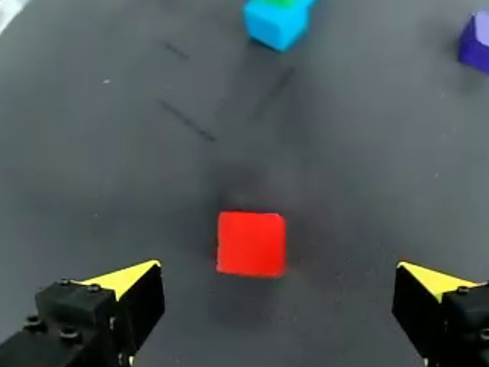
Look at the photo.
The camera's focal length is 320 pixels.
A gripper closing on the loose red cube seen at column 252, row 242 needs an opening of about 32 mm.
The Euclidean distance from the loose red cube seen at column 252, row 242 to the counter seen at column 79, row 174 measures 142 mm.
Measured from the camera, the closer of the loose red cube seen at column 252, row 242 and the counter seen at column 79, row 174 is the loose red cube.
